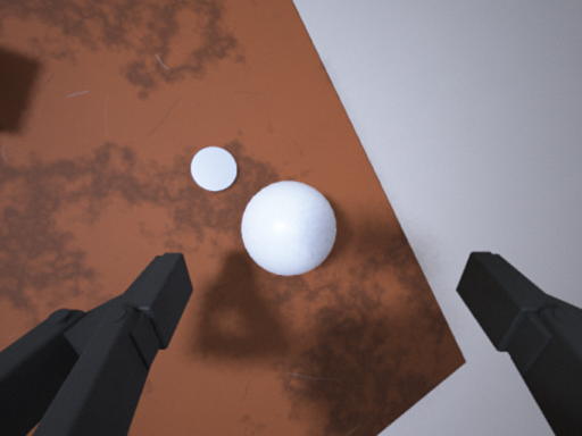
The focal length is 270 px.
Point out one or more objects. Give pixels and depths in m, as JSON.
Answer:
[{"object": "ball", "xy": [289, 228], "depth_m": 0.102}, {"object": "coin", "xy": [214, 168], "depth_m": 0.135}]

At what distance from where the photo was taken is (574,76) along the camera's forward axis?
105.4cm

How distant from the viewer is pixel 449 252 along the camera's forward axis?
2.977ft

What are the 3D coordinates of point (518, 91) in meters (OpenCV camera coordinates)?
(0.834, -0.464, 0.986)

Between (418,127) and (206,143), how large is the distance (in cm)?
91.6

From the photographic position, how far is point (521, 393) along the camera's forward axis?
97.5 cm

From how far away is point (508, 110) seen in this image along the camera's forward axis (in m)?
0.974

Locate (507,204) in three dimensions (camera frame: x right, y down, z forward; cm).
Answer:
(77.8, -4.7, 96.8)

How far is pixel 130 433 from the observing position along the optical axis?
0.127 meters

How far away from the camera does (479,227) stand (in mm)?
938

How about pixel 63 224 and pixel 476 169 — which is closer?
pixel 63 224

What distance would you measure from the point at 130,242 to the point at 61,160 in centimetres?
4.7

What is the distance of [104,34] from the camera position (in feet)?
0.412

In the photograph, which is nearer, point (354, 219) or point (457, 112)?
point (354, 219)

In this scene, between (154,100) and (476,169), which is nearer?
(154,100)

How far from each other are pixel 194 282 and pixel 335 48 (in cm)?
89.4

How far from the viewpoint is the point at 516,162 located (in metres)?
0.980

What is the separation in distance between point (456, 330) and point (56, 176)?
1.107 m
